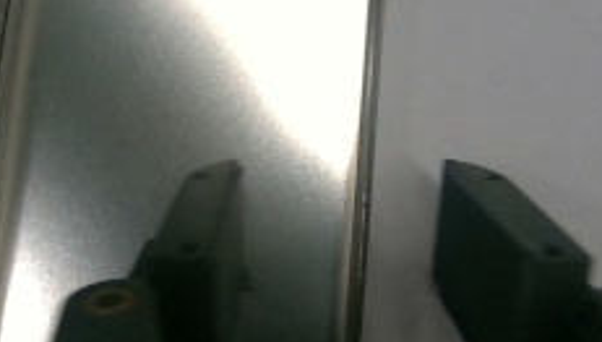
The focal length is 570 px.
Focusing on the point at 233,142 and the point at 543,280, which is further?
the point at 233,142

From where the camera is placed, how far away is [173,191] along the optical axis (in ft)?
0.379

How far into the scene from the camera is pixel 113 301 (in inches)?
2.61

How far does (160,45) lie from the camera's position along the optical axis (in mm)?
121

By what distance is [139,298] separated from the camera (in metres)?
0.066

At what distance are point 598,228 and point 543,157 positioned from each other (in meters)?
0.017

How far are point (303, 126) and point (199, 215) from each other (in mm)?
44

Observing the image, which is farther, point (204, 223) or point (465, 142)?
point (465, 142)

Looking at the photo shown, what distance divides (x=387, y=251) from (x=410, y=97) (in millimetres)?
32

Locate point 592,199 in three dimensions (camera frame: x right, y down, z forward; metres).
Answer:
(0.058, 0.006, 0.113)

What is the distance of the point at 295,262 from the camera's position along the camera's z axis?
0.369 feet

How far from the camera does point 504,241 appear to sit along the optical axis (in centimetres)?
7.1

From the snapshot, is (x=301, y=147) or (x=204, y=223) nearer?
(x=204, y=223)

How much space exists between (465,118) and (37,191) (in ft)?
0.294

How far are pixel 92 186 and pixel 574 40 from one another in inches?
4.09

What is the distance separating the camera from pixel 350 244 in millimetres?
113

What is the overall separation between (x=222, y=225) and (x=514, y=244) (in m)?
0.038

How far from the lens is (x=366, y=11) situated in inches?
4.72

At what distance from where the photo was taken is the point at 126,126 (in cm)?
11.8

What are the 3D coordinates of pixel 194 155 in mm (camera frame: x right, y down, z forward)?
(-22, -3, 117)

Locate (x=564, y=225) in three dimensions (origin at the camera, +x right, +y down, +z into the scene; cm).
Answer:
(5.2, 1.1, 11.2)
